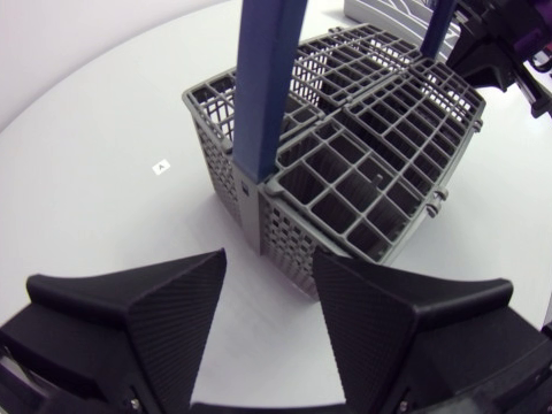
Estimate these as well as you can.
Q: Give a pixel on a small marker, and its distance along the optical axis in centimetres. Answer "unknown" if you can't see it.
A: x=160, y=167, 26.1 cm
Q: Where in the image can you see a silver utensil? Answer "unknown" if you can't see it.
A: unknown
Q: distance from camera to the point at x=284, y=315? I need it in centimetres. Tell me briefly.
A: 20.2 cm or so.
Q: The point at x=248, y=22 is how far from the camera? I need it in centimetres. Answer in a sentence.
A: It's 6.6 cm away.
